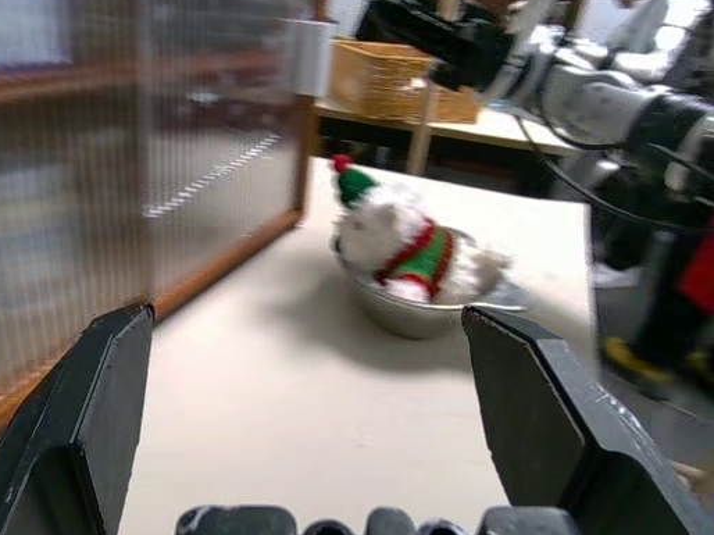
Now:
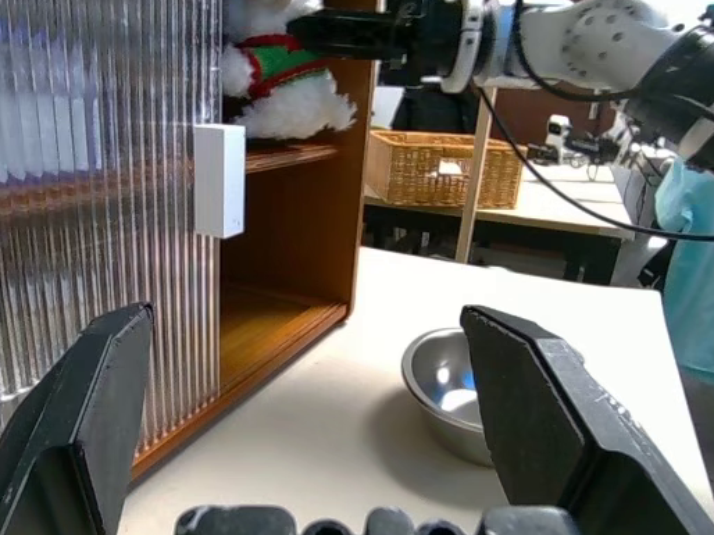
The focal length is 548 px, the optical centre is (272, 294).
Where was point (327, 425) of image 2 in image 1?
[273, 320]
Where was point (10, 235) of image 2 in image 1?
out of view
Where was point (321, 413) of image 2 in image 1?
[269, 309]
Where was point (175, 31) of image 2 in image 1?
out of view
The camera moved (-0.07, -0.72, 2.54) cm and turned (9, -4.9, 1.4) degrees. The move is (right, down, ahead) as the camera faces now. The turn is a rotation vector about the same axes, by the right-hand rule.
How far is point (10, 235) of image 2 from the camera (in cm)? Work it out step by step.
Match in image 1: out of view, so can't triangulate
Depth by eye ~ 21.5 cm
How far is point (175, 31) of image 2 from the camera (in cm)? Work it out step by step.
Match in image 1: out of view, so can't triangulate
Depth by eye ~ 27.3 cm
